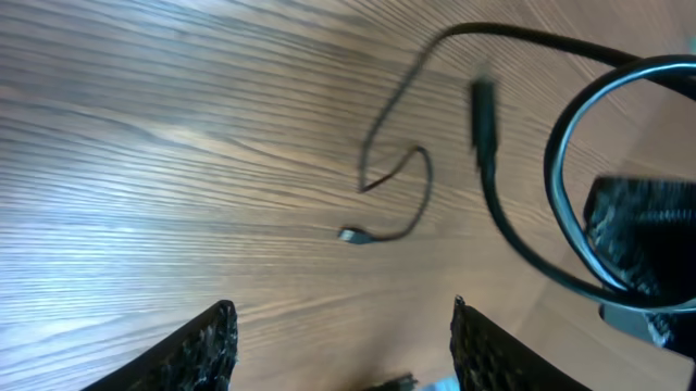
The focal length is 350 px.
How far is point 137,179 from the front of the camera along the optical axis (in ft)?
0.796

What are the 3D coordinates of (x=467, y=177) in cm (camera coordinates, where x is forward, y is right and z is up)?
(46.2, 15.4, 2.4)

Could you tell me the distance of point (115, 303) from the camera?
0.900 feet

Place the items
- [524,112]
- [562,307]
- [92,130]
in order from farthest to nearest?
[562,307] → [524,112] → [92,130]

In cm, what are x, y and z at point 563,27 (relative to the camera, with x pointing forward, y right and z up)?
(43.2, 26.5, 20.8)

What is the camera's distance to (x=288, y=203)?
12.71 inches

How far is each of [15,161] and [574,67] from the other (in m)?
0.603

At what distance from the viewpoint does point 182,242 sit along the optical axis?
11.12 inches

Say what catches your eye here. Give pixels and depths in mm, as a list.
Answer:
- plug [350,232]: 385 mm

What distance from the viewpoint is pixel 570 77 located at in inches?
19.38

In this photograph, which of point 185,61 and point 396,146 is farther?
point 396,146

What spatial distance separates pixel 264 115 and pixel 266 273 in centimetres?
15.6

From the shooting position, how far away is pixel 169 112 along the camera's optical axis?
235mm

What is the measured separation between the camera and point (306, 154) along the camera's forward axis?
0.309 meters

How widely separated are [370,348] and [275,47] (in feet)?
1.425

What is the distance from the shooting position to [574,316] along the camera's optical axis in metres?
0.814

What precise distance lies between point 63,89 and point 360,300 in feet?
1.197

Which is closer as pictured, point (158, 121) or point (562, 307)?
point (158, 121)
